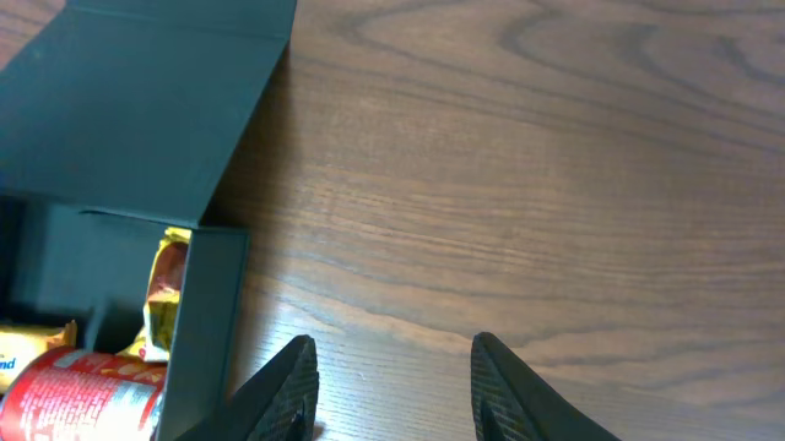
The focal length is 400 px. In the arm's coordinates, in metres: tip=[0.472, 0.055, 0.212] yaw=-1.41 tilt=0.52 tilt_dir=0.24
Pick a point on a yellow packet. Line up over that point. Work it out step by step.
Yellow packet: pixel (26, 341)
Going straight down, the gripper lands at: (402, 289)
Error right in the image ~ -0.284 m
Error up in the image ~ -0.040 m
Image right, in the arm's axes = (cos(yaw), sin(yaw)) = (cos(-1.41), sin(-1.41)) = (0.160, -0.987)
Image up, in the arm's axes = (-sin(yaw), cos(yaw)) = (0.987, 0.160)
Move = error right * image right + error up * image up = -0.284 * (0.160, -0.987) + (-0.040) * (0.987, 0.160) = (-0.085, 0.274) m
New position = tip + move = (0.472, 0.055) + (-0.085, 0.274) = (0.387, 0.329) m
Distance to move = sqrt((-0.085)**2 + 0.274**2) = 0.287 m
Lined up before moving (within 0.02 m)? 0.287 >= 0.02, so no
